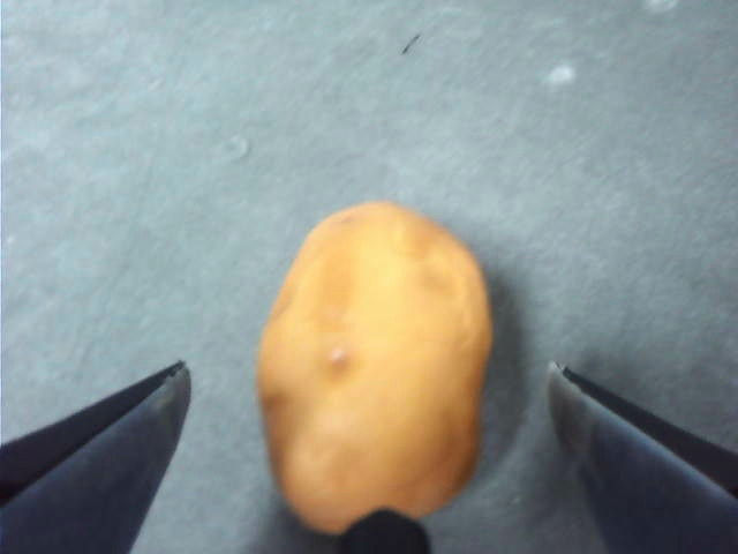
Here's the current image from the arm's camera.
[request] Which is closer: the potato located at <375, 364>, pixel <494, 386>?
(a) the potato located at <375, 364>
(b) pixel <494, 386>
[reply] (a)
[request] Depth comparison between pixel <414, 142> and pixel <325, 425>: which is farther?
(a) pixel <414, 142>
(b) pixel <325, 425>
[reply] (a)
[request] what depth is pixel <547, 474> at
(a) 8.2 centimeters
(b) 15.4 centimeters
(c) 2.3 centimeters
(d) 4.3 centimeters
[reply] (b)
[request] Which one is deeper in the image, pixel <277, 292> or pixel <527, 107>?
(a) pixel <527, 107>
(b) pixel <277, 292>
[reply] (a)
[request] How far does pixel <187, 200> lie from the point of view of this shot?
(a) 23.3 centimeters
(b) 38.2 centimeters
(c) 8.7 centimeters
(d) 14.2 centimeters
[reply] (a)
